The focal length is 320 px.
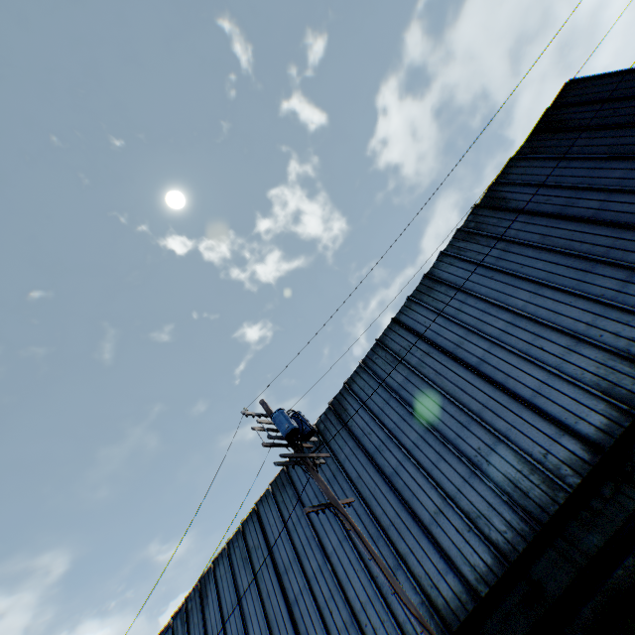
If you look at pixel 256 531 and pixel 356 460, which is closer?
pixel 356 460

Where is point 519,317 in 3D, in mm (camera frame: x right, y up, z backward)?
(7929, -19, -12469)

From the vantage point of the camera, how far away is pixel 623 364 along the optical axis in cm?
976

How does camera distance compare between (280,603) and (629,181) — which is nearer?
(629,181)

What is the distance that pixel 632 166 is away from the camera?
1202cm

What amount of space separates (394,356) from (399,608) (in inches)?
374

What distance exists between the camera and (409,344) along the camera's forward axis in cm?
1548

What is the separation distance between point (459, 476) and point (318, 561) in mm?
7428

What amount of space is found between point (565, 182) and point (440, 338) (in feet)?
27.8

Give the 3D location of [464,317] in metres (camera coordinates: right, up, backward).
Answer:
(6.54, 0.02, -14.09)

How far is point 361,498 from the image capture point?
539 inches

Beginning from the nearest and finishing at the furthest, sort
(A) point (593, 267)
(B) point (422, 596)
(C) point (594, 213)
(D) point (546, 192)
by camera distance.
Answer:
(B) point (422, 596)
(A) point (593, 267)
(C) point (594, 213)
(D) point (546, 192)

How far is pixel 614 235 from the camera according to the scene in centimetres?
1143

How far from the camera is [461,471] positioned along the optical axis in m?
11.5

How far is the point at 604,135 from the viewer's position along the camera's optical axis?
1327cm

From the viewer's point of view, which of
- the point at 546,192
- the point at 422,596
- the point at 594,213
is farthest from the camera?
the point at 546,192

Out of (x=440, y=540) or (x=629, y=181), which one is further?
(x=629, y=181)

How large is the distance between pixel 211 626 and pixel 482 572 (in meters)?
14.7

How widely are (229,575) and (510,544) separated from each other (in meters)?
14.6

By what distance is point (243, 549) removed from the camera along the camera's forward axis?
17156 millimetres

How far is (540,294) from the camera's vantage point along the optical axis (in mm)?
12320

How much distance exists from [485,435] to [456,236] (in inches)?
384

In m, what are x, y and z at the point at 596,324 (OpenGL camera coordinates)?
(9.37, -0.25, -10.66)
